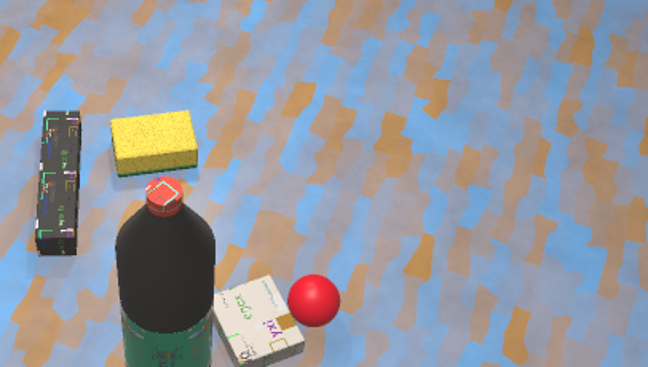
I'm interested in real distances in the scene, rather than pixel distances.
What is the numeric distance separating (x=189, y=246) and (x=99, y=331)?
0.286m

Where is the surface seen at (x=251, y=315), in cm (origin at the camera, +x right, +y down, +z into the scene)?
(-7.7, 14.0, 113.3)

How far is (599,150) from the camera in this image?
4.476 feet

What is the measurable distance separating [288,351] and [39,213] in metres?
0.318

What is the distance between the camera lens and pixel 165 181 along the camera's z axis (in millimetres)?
874

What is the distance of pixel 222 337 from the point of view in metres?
1.131

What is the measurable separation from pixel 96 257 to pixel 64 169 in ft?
0.364

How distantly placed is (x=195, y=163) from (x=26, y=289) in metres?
0.253

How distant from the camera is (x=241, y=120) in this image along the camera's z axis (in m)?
1.336

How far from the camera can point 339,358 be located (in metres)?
1.143

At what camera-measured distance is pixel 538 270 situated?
1.241 meters

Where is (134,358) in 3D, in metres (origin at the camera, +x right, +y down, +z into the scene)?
(-0.182, 0.168, 1.020)

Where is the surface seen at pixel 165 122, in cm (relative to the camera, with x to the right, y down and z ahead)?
(-19.0, -7.4, 127.2)

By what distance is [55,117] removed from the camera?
1.261m

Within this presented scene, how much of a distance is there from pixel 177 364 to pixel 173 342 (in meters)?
0.044

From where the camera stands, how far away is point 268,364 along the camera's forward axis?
112.6 centimetres

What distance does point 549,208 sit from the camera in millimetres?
1299
